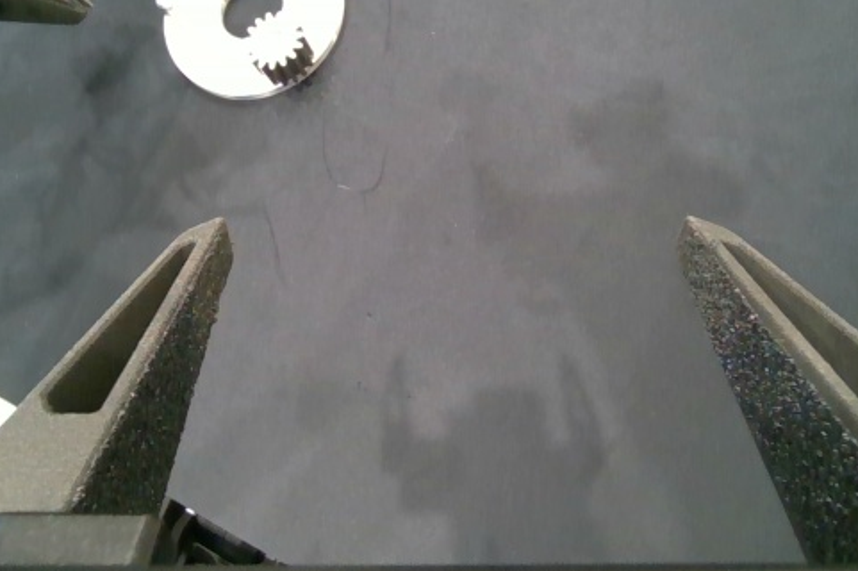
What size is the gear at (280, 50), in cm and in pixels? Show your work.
Actual size ≈ 4.8 cm
Edge pixels: (255, 25), (304, 74)
Apparent size = sqrt((304 - 255)^2 + (74 - 25)^2) = 69 px
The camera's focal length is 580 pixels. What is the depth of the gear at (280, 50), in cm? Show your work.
Distance = focal length * actual size / apparent size = 580 * 4.8 / 69 = 40.3 cm
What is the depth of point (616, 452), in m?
0.34
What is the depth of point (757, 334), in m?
0.10
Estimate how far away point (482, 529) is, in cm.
34.3
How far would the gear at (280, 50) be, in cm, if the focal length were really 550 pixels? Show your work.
Distance = focal length * actual size / apparent size = 550 * 4.8 / 69 = 38.3 cm
